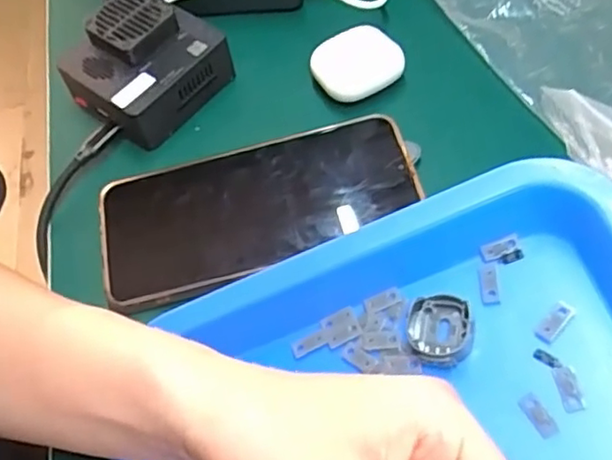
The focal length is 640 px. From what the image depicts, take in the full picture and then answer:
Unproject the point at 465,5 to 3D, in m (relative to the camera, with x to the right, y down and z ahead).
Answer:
(0.103, -0.144, 0.410)

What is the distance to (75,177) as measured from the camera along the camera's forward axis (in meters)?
0.36

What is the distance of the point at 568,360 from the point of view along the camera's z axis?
0.24m

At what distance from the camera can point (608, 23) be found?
39.3 cm

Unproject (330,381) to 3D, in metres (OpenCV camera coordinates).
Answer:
(0.008, 0.049, 0.204)

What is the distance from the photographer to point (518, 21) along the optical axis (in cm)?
40.2

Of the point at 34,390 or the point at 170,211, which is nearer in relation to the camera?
the point at 34,390

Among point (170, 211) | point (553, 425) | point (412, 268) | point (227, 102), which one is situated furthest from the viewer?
point (227, 102)

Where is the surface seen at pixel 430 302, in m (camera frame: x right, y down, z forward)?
(0.051, 0.030, 0.261)

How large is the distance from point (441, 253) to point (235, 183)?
12.5 centimetres

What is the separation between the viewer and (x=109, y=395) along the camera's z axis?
21.5cm

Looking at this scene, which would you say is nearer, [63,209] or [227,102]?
[63,209]

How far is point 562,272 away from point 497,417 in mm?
63

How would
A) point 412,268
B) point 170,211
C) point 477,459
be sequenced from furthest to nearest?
point 170,211, point 412,268, point 477,459

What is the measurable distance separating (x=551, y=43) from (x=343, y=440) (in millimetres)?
306

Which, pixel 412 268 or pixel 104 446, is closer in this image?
pixel 104 446

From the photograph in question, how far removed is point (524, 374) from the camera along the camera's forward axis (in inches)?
9.51

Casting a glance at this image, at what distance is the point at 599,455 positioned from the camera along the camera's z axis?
0.728 feet

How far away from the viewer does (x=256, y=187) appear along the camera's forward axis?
0.34 meters

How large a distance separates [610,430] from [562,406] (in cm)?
1.7

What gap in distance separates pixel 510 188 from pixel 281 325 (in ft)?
0.37

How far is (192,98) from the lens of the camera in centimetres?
37.7

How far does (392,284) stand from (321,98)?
6.01 inches
